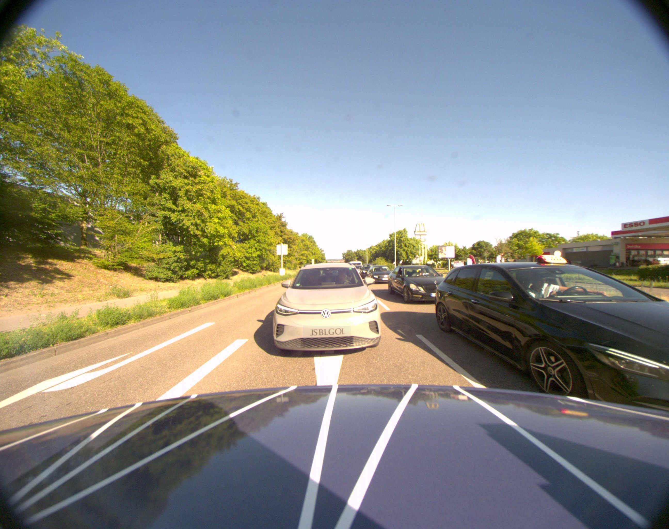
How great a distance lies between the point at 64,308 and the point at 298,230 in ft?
235

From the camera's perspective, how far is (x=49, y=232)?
10.5 metres

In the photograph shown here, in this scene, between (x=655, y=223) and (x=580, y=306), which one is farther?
(x=655, y=223)

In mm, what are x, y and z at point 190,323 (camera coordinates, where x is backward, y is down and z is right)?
(-7497, 1802, -4625)

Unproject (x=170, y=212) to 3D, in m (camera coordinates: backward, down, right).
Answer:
(-14.25, -3.27, -10.03)

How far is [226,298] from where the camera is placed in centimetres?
1170

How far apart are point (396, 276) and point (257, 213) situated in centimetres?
2471

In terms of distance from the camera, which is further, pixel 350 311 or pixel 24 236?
pixel 24 236

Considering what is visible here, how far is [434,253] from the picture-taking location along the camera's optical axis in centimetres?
7722

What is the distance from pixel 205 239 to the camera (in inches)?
678

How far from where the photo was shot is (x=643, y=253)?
34817 mm

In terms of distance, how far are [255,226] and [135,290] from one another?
16.4 m

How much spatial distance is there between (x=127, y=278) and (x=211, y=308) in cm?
721

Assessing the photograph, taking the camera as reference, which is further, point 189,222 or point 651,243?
point 651,243

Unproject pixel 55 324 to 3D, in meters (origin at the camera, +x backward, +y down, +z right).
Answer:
(-5.86, 1.43, -7.00)

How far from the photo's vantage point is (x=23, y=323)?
6.58 m

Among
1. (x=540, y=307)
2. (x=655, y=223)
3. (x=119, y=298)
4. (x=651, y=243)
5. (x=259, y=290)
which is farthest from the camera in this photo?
(x=651, y=243)

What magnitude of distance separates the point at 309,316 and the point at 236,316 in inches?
225

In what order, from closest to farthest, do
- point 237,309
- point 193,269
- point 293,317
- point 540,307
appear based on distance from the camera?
point 293,317
point 540,307
point 237,309
point 193,269

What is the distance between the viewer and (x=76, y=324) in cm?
657

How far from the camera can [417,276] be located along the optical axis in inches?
465

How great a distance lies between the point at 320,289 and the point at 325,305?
735mm

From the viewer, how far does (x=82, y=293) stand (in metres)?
10.0
